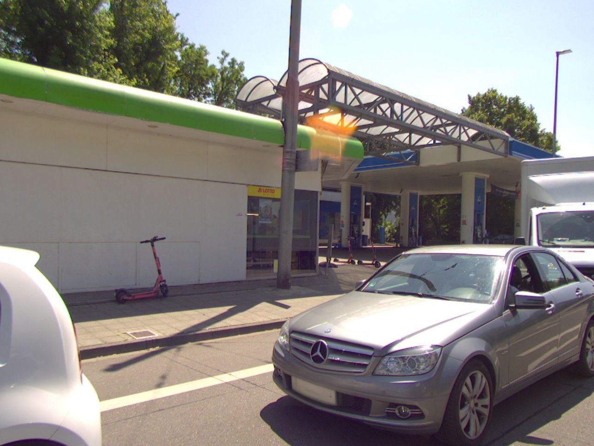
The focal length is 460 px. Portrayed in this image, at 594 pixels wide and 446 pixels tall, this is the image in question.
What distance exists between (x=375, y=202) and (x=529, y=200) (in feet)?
133

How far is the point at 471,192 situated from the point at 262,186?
1808 cm

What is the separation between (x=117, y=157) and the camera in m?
9.28

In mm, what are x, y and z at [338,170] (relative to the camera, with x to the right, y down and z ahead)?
(1430, -1747, 16277)

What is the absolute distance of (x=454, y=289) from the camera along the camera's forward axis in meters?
5.23

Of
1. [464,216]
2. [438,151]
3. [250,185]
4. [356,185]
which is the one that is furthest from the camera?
[356,185]

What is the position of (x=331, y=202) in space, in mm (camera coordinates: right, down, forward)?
(2931, -1720, 40107)

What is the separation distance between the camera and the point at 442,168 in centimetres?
2603

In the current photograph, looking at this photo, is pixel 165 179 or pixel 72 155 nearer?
pixel 72 155

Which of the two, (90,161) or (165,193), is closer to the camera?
(90,161)

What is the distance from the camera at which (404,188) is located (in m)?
38.4

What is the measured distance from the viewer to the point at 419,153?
24.4m

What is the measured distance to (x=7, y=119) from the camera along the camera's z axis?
25.8 ft

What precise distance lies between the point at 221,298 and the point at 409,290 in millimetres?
4879

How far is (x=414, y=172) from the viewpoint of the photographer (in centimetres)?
2801

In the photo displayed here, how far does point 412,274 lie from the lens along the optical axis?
5.76 m

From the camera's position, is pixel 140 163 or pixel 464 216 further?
pixel 464 216

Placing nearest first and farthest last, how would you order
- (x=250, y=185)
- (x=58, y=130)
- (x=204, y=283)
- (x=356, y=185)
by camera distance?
(x=58, y=130) < (x=204, y=283) < (x=250, y=185) < (x=356, y=185)

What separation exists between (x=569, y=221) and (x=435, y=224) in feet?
172

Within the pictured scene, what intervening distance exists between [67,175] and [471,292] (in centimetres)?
761

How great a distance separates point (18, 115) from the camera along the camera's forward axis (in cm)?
798

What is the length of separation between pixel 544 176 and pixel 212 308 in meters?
7.77

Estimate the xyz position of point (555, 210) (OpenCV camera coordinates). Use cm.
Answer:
(499, -23, 934)
